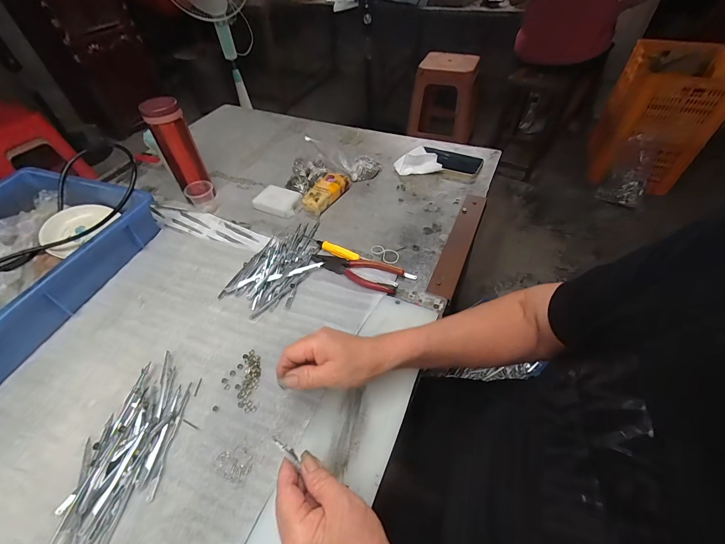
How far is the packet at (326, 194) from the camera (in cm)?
65.8
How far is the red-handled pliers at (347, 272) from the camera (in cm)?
51.9
